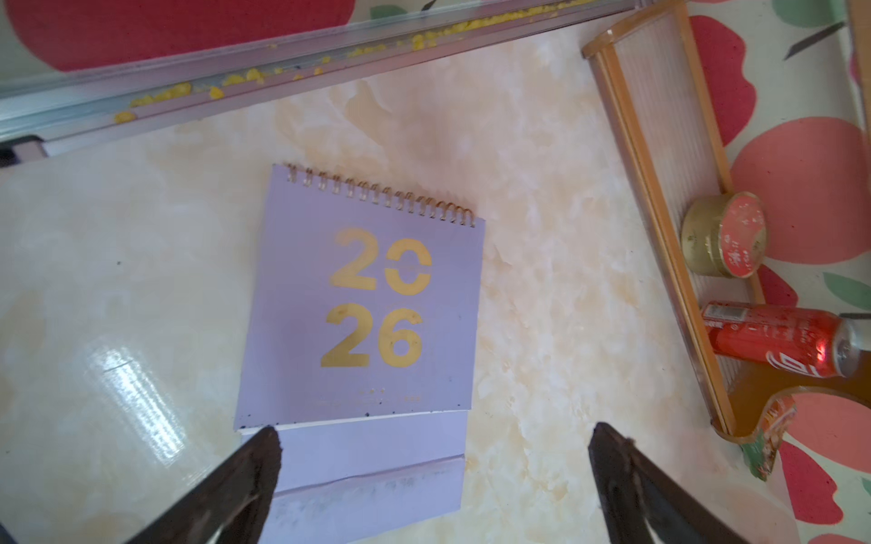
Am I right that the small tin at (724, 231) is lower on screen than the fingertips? nope
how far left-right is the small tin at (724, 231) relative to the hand right: 0.338 m
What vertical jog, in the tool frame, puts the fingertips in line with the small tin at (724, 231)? down: 0.037 m
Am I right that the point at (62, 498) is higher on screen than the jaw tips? nope
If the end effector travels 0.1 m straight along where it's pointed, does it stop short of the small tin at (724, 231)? yep
